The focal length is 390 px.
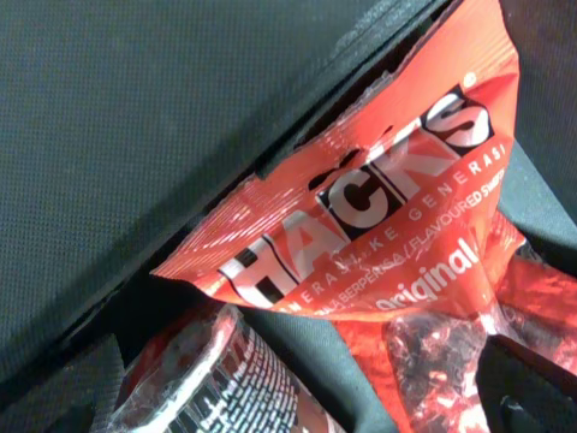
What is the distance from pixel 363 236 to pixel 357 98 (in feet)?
0.113

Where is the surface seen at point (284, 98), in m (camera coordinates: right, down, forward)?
(-0.001, -0.023, 0.076)

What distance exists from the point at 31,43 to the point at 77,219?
0.035 metres

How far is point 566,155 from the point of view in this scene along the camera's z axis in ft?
0.412

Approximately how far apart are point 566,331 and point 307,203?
97mm

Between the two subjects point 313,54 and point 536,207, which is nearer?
point 313,54

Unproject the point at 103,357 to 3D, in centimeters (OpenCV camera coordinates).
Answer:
(-4.2, 3.3, 9.0)

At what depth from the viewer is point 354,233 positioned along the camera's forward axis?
0.101m

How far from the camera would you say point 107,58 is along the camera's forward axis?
7.3cm

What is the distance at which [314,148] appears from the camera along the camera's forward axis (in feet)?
0.298

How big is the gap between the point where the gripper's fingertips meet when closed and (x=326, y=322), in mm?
66

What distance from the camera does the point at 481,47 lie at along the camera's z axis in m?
0.095

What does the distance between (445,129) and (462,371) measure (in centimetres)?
7.3

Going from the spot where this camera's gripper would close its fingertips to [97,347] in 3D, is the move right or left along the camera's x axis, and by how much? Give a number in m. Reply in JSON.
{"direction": "left", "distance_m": 0.044}

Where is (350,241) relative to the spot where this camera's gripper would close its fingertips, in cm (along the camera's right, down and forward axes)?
(1.5, -2.7, 0.6)

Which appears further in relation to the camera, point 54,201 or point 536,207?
point 536,207

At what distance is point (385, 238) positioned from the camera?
0.099 m

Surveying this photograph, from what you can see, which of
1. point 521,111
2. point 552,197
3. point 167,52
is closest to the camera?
point 167,52

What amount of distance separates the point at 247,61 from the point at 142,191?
0.106 ft

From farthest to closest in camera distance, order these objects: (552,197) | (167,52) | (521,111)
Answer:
(552,197) → (521,111) → (167,52)

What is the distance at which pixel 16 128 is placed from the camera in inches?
3.06

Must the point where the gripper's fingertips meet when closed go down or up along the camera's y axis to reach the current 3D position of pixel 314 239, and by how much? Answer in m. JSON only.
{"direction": "up", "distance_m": 0.028}

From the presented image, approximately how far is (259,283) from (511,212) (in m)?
0.111

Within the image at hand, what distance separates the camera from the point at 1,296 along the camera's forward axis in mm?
81

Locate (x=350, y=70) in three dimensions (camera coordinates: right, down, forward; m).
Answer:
(0.013, -0.030, 0.080)

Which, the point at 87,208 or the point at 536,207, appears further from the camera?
the point at 536,207

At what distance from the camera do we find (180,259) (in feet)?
0.313
